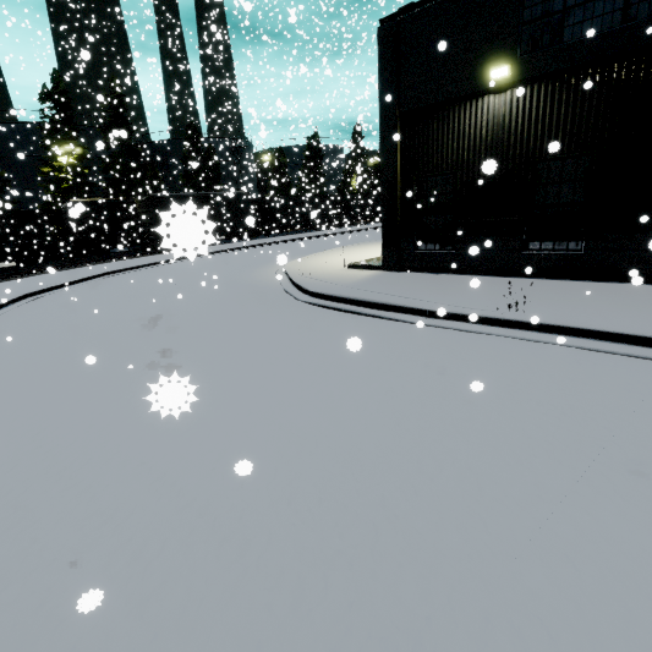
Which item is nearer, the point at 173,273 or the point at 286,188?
the point at 173,273

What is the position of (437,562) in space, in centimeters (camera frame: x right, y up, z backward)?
(84, -180, -297)

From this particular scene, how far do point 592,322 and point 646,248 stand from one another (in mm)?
4341

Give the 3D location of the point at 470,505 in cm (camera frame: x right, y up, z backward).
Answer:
(127, -160, -351)

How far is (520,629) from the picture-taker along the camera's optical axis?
2473 mm

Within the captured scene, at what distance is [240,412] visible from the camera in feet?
17.7

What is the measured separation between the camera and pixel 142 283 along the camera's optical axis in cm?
1878

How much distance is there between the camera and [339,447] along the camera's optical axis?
4.49m

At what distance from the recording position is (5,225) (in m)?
27.7

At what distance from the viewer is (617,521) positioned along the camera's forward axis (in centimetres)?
328

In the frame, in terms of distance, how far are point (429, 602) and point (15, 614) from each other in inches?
117

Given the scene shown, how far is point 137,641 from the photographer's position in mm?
2451

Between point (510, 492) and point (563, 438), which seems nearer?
point (510, 492)

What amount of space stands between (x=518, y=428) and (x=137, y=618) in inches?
165

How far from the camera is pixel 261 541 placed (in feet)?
10.6

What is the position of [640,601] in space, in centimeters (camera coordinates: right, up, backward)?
(206, -182, -264)

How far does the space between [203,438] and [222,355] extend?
3127 millimetres

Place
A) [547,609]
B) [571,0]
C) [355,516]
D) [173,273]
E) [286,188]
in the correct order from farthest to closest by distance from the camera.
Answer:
1. [286,188]
2. [173,273]
3. [571,0]
4. [355,516]
5. [547,609]

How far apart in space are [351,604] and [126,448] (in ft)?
11.0

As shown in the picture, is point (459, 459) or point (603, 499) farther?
point (459, 459)

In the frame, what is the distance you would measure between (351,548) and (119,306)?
43.0ft

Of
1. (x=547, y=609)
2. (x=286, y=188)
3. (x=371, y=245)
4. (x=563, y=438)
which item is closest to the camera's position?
(x=547, y=609)

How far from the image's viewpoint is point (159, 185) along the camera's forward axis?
45.8m
